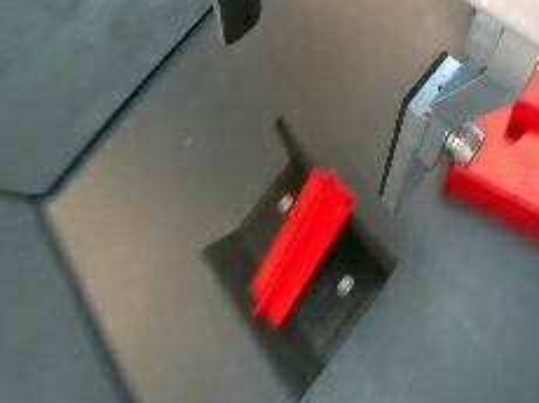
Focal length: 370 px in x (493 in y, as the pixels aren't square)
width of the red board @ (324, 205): 3.9 cm
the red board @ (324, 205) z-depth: 25.4 cm
